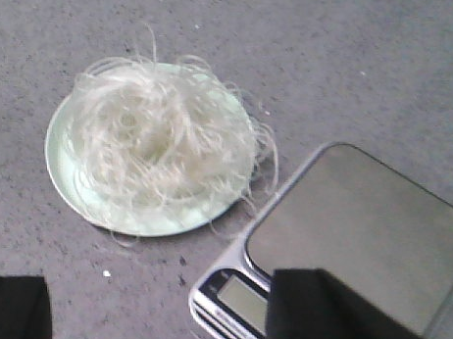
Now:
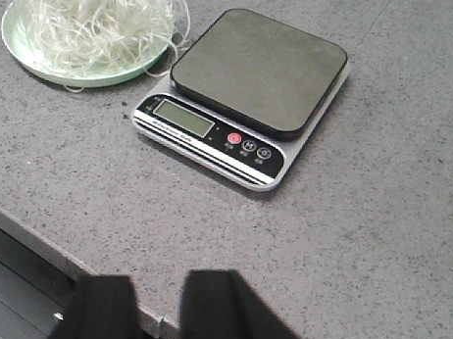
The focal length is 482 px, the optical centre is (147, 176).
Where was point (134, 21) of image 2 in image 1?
[206, 166]
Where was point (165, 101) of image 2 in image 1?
[234, 280]
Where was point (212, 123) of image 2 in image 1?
hidden
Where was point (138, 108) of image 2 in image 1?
[200, 288]
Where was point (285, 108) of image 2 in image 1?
hidden
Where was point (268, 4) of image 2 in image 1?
[374, 114]
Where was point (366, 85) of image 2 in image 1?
out of view
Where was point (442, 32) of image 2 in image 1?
out of view
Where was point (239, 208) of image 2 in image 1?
out of view
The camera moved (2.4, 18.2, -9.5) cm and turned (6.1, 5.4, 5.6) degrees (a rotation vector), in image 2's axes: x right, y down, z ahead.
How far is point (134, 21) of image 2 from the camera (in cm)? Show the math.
Match in image 1: (206, 166)
Lens distortion: small
Corrected for the turn = (206, 166) rotated by (-6.1, -5.4, -5.6) degrees = (162, 214)
Parallax in y = 214 - 21 = 193 px
Pixels from centre = 214 - 176 = 38 px
Depth = (focal length * move down - pixels from centre * move ahead) / parallax = (482 * 18.2 - 38 * (-9.5)) / 193 = (8772.4 - (-361)) / 193 = 9133.4 / 193 = 47.3 cm
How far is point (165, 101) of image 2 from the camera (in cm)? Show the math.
Match in image 1: (234, 280)
Lens distortion: small
Corrected for the turn = (234, 280) rotated by (-6.1, -5.4, -5.6) degrees = (202, 326)
Parallax in y = 326 - 101 = 225 px
Pixels from centre = 326 - 176 = 150 px
Depth = (focal length * move down - pixels from centre * move ahead) / parallax = (482 * 18.2 - 150 * (-9.5)) / 225 = (8772.4 - (-1425)) / 225 = 10197.4 / 225 = 45.3 cm
